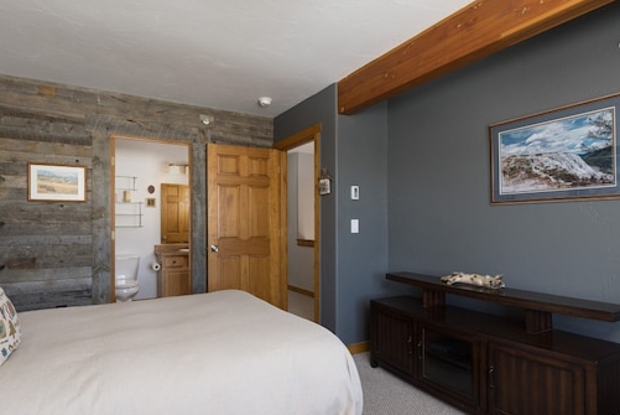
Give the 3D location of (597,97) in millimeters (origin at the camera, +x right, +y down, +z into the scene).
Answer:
(1720, -657, 2266)

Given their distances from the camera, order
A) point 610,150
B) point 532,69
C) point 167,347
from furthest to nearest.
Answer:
point 532,69
point 610,150
point 167,347

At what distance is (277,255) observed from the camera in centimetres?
432

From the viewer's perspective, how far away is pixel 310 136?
3.84 metres

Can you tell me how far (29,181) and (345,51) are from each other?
10.0ft

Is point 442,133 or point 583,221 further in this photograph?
point 442,133

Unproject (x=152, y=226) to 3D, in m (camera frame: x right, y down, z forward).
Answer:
(-2.58, 0.31, 5.68)

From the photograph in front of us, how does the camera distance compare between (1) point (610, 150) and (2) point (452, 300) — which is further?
(2) point (452, 300)

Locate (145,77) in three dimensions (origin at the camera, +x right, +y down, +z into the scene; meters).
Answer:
(-1.51, -1.18, 3.24)

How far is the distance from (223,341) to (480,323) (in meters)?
1.79

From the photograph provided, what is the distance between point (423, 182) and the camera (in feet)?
11.1

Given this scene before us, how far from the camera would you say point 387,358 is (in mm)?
3004

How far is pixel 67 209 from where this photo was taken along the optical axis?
334 centimetres

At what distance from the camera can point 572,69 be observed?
2393 mm

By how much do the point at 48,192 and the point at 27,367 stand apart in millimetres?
2411

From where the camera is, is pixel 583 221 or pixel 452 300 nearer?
pixel 583 221

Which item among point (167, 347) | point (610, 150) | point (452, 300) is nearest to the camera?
point (167, 347)

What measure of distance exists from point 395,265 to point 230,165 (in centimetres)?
215

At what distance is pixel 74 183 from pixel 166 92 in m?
1.28

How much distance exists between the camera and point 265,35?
256 centimetres

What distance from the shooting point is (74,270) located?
10.9ft

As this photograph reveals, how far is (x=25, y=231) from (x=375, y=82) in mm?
3402

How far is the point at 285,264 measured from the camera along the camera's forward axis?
434cm
